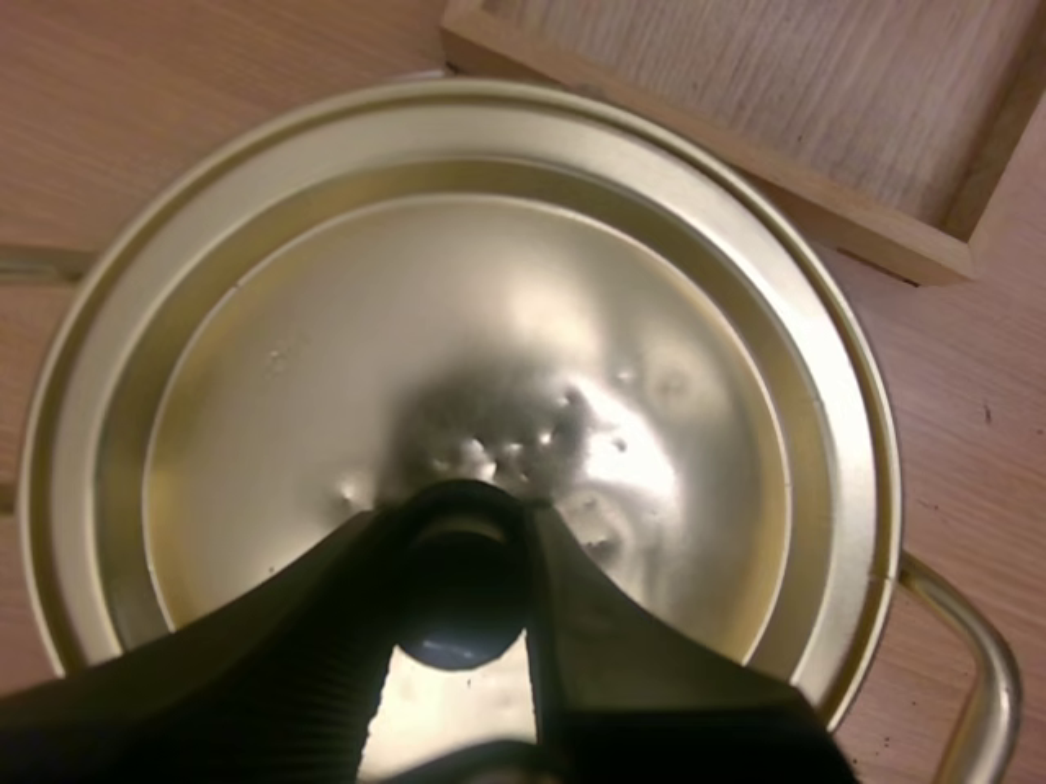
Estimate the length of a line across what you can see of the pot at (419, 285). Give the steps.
Real span ≈ 16.2 cm
Edges: (52, 349), (898, 452)
Span in the image = √((898 - 52)² + (452 - 349)²) = 852 px
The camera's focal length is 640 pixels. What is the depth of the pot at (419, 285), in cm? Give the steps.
Distance = focal length · real span / span in the image = 640 · 16.2 / 852 = 12.2 cm
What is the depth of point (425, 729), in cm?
14.5
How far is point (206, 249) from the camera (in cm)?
12.1
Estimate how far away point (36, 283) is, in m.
0.11
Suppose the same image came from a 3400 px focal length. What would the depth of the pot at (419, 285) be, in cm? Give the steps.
Distance = focal length · real span / span in the image = 3400 · 16.2 / 852 = 64.6 cm
